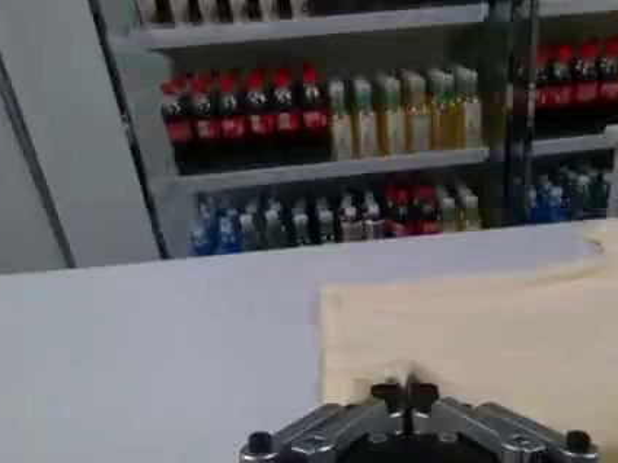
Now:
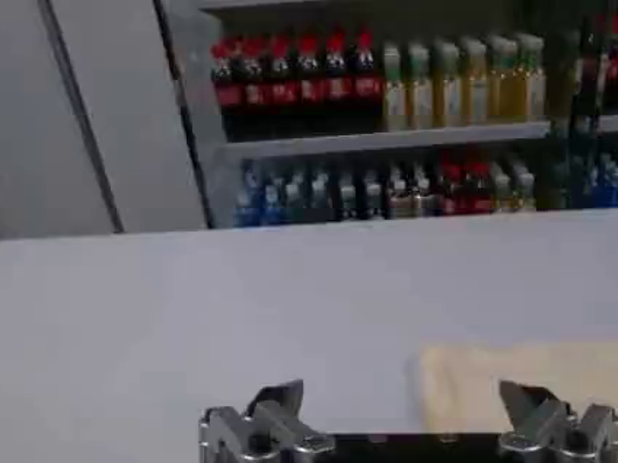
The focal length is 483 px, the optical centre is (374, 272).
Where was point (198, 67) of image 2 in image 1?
[148, 104]
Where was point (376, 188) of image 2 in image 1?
[328, 215]
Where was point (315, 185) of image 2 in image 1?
[269, 214]
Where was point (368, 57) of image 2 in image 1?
[313, 92]
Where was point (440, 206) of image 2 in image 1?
[390, 228]
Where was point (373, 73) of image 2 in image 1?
[319, 106]
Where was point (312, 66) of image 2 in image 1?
[260, 101]
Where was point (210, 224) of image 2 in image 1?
[164, 255]
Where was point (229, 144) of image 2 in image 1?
[181, 178]
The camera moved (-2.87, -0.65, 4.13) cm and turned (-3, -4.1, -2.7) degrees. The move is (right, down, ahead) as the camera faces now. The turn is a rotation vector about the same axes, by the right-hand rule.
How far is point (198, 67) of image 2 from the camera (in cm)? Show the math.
Match in image 1: (148, 104)
Lens distortion: small
Without the rotation = (148, 104) rotated by (3, 4.1, 2.7) degrees = (193, 71)
Parallax in x = 193 − 198 = -5 px, too small to triangulate
Depth by eye ≈ 118.3 cm
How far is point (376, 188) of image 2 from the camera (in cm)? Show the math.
Match in image 1: (328, 215)
Lens distortion: small
Without the rotation = (328, 215) rotated by (3, 4.1, 2.7) degrees = (366, 188)
Parallax in x = 366 − 376 = -10 px
Pixels from centre = 366 − 374 = -8 px
Depth = (focal length × move right − pixels from centre × move ahead) ÷ parallax = (483 × (-2.87) − (-8) × 4.13) ÷ (-10) = (-1386.21 − (-33.04)) ÷ (-10) = -1353.17 ÷ (-10) = 135.3 cm
